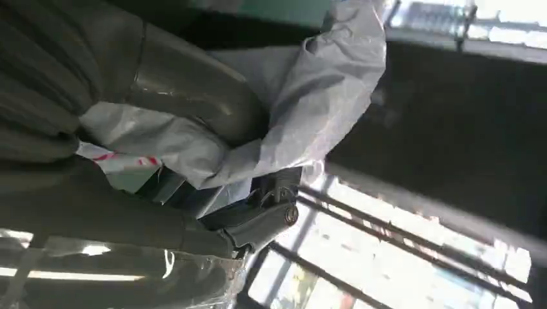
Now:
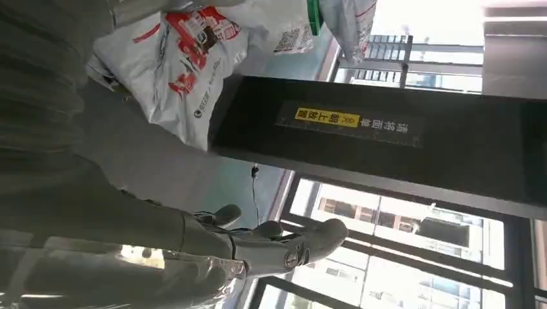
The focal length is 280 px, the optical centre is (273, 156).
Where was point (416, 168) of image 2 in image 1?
[372, 134]
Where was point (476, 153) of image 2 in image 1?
[465, 121]
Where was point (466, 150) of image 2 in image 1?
[452, 116]
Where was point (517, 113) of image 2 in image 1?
out of view
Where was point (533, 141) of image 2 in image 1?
out of view
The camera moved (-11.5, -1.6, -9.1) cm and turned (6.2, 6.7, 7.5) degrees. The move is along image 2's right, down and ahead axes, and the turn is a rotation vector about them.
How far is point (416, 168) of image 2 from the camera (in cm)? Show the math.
Same point in image 1: (372, 134)
Lens distortion: small
Corrected for the turn = (372, 134) rotated by (-6.2, -6.7, -7.5) degrees = (335, 154)
Parallax in x = 335 - 416 = -81 px
Pixels from centre = 335 - 273 = 62 px
Depth = (focal length * move right - pixels from centre * move ahead) / parallax = (280 * (-11.5) - 62 * (-9.1)) / (-81) = (-3220 - (-564.2)) / (-81) = -2655.8 / (-81) = 32.8 cm
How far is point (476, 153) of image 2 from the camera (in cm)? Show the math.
Same point in image 1: (465, 121)
Lens distortion: small
Corrected for the turn = (465, 121) rotated by (-6.2, -6.7, -7.5) degrees = (415, 132)
Parallax in x = 415 - 476 = -61 px
Pixels from centre = 415 - 273 = 142 px
Depth = (focal length * move right - pixels from centre * move ahead) / parallax = (280 * (-11.5) - 142 * (-9.1)) / (-61) = (-3220 - (-1292.2)) / (-61) = -1927.8 / (-61) = 31.6 cm
